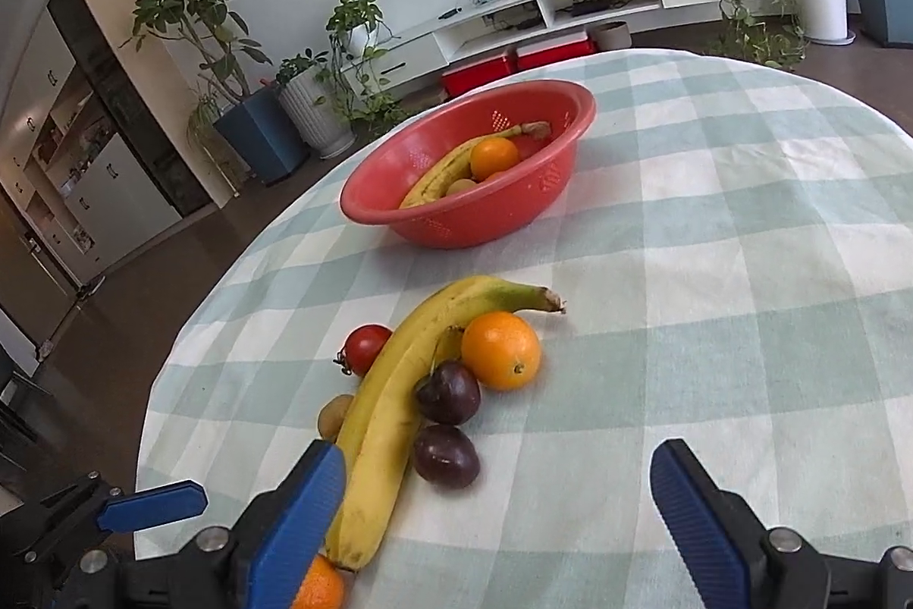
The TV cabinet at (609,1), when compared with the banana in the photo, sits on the right.
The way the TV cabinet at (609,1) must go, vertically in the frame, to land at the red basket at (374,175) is down.
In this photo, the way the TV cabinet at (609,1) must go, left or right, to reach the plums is left.
